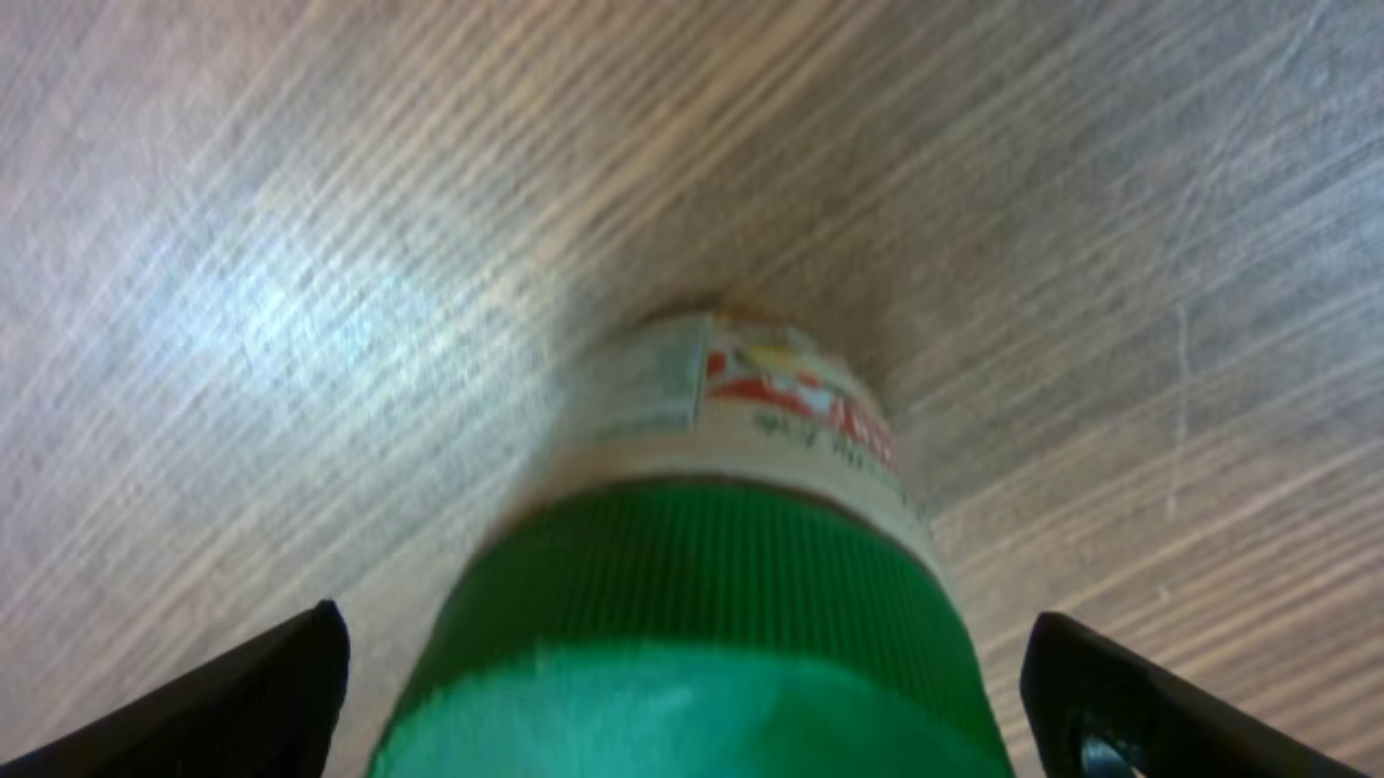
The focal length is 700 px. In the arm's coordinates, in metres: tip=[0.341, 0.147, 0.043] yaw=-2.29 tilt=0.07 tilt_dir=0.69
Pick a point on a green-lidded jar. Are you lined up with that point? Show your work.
Green-lidded jar: pixel (699, 625)
Where the gripper would land: (704, 454)
Error right in the image ≈ 0.003 m
Error up in the image ≈ 0.027 m (measured parallel to the ground, though from here the point appears below the landing spot)
Image right, in the arm's axes = (cos(yaw), sin(yaw)) = (cos(-2.29), sin(-2.29)) = (-0.659, -0.752)
Image up, in the arm's axes = (-sin(yaw), cos(yaw)) = (0.752, -0.659)
Move = error right × image right + error up × image up = 0.003 × (-0.659, -0.752) + 0.027 × (0.752, -0.659) = (0.018, -0.020) m
New position = tip + move = (0.341, 0.147) + (0.018, -0.020) = (0.359, 0.127) m
Distance to move = √(0.018² + (-0.020)²) = 0.027 m
Lined up (within 0.02 m)? 0.027 ≥ 0.02, so no
